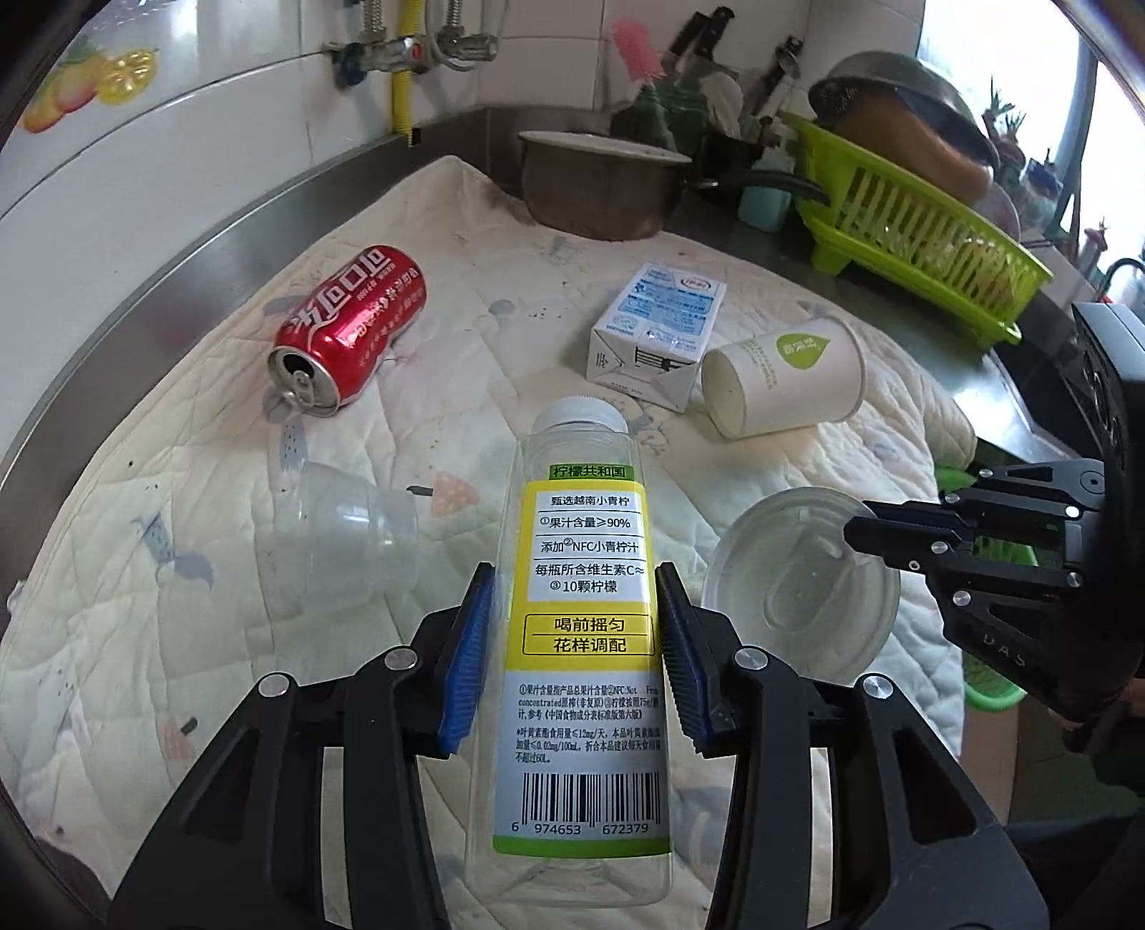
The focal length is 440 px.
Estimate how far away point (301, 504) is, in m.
0.203
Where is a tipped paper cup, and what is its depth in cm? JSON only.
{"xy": [784, 383], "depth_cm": 21.4}
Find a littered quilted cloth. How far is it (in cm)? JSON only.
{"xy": [215, 559], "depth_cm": 17.6}
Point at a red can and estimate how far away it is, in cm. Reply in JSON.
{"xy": [351, 330], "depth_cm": 21.3}
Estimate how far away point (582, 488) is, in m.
0.125
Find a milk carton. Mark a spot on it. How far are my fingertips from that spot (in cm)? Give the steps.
Where the fingertips would meet: pixel (575, 577), depth ≈ 13.1 cm
Milk carton: pixel (655, 333), depth ≈ 24.2 cm
Ahead = object depth − fingertip depth = 24.2 − 13.1 = 11.1 cm
Right of the fingertips ≈ 4.6 cm
Down from the fingertips ≈ -10.8 cm
Straight-line distance = √(ahead² + right² + down²) = √(11.1² + 4.6² + (-10.8)²) = 16.2 cm
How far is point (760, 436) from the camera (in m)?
0.258
